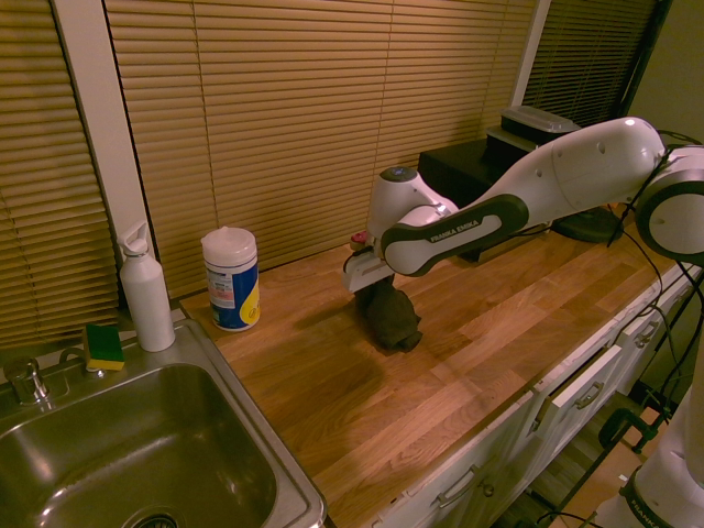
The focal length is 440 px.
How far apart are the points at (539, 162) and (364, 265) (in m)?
0.383
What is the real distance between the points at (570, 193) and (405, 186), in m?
0.274
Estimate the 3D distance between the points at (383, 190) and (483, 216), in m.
0.213
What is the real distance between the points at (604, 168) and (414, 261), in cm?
29.6
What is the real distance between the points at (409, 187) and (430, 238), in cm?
12.8
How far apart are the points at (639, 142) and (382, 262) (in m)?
0.496
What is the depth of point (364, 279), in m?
0.909
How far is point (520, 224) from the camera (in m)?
0.625
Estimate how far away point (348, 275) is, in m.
0.888
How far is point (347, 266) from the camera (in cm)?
87.1
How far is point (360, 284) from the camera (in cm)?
90.8
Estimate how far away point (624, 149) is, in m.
0.540
